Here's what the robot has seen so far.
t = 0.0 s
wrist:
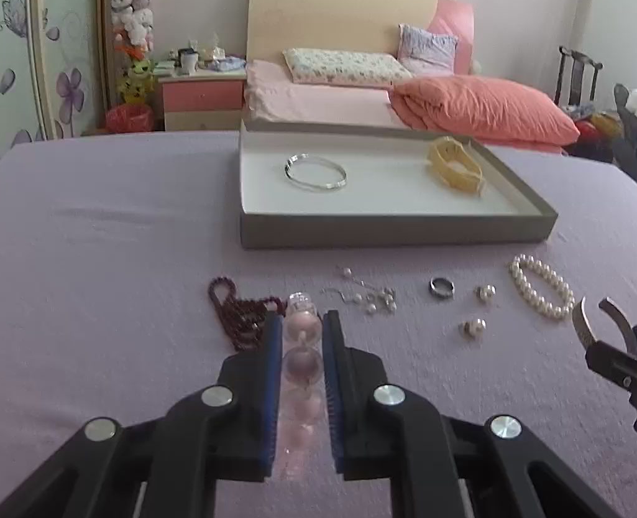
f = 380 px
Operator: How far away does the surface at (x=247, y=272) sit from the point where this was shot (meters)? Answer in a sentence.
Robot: It's roughly 0.287m from the lens.
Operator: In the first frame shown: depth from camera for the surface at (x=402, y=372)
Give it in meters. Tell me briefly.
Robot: Close to 0.234m.
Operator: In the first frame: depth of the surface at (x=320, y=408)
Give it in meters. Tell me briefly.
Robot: Roughly 0.113m from the viewpoint.
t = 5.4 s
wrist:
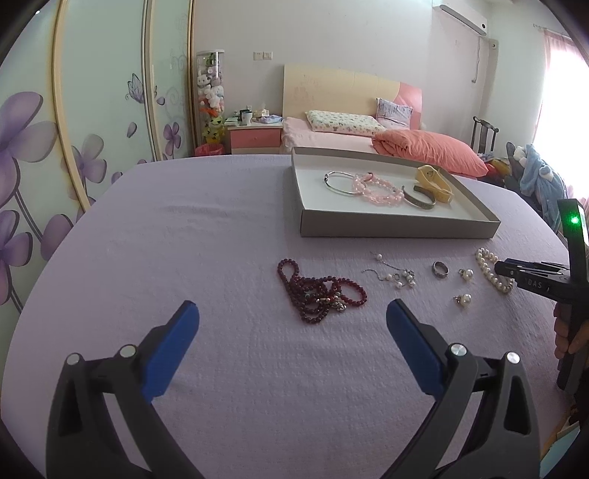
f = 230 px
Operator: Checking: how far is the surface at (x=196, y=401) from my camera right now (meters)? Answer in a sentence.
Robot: Its depth is about 0.114m.
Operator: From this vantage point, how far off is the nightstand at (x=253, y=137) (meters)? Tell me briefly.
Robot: Roughly 1.784m from the viewpoint.
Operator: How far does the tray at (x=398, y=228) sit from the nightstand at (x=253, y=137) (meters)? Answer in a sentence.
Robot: They're about 1.822m apart.
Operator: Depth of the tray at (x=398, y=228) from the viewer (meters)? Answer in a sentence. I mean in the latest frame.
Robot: Its depth is about 0.244m.
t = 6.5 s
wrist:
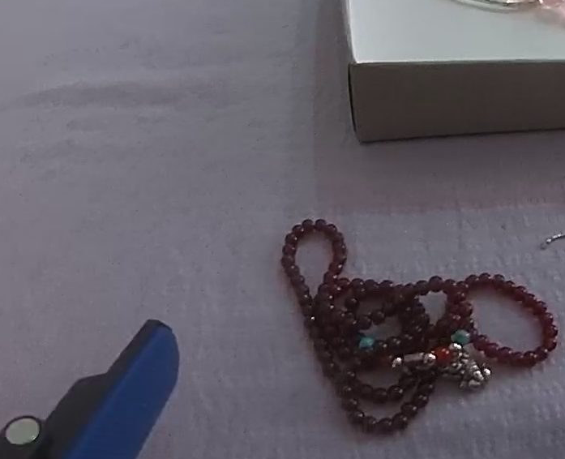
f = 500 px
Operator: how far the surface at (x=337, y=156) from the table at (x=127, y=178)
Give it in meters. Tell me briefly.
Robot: Around 0.083m, point to point.
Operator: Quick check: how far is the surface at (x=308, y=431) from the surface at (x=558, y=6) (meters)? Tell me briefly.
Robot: Straight line: 0.227m.
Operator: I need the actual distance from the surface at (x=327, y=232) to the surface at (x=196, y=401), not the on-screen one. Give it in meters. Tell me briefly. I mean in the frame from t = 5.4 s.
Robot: Around 0.201m.
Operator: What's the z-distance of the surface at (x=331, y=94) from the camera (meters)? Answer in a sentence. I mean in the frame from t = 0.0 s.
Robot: The camera is 1.659m from the surface at (x=331, y=94).
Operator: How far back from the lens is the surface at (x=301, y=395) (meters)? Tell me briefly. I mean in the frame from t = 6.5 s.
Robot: About 0.129m.
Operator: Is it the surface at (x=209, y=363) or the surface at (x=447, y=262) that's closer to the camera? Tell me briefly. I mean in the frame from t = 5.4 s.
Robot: Going with the surface at (x=209, y=363).
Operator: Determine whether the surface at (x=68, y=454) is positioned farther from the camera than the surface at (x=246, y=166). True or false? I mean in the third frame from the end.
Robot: False
